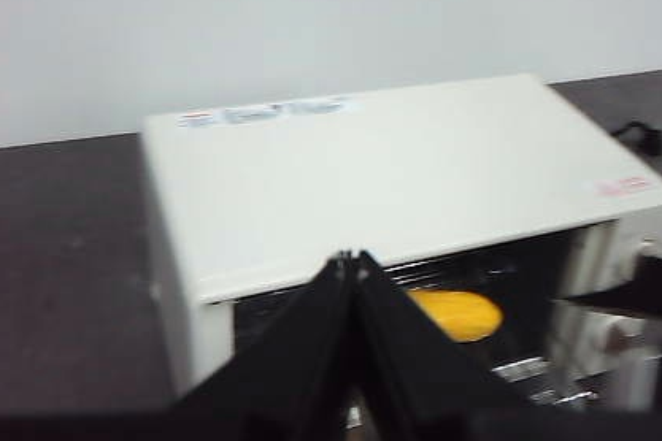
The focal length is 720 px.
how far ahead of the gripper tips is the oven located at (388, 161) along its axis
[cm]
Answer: About 38.5 centimeters.
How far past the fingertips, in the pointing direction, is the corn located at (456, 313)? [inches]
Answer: About 13.4 inches.
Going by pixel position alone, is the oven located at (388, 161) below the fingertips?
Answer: No.
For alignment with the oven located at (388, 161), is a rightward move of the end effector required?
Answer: Yes.
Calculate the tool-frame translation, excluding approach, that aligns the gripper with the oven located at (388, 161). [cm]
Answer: Right 2.6 centimeters and down 13.7 centimeters.
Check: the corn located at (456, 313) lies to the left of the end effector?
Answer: No.
